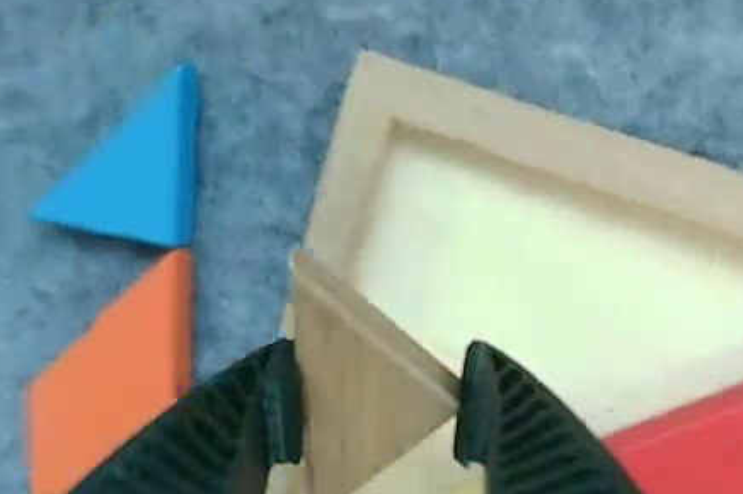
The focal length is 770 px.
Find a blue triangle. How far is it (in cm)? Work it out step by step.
Pixel: (130, 191)
Edge pixels: (108, 138), (191, 221)
Size in pixels = √((191 - 108)² + (221 - 138)²) = 117 px
Real size ≈ 2.3 cm
Distance = focal length · real size / size in pixels = 770 · 2.3 / 117 = 15.1 cm
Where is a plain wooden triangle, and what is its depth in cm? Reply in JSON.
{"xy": [377, 390], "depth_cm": 10.9}
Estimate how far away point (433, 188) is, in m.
0.139
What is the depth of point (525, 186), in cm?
13.4
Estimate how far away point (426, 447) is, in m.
0.147
